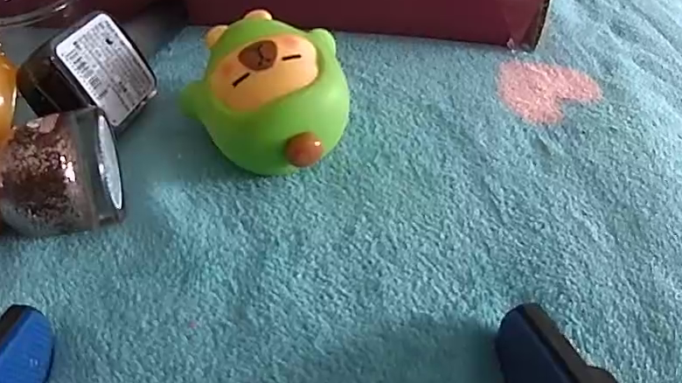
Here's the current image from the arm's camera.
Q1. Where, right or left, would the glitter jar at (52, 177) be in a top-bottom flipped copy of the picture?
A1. Left

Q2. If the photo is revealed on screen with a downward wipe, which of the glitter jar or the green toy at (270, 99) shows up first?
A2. The green toy

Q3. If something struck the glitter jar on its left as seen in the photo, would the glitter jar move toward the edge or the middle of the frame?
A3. The middle

